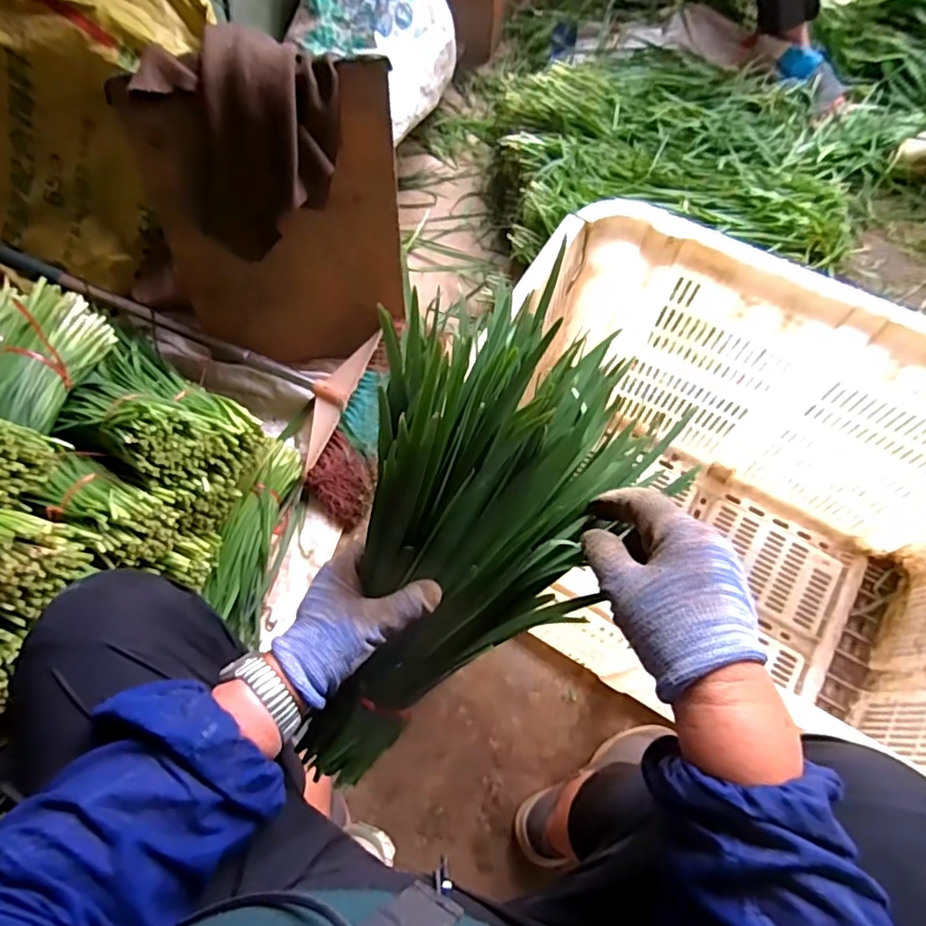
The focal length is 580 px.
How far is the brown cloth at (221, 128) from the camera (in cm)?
76.7
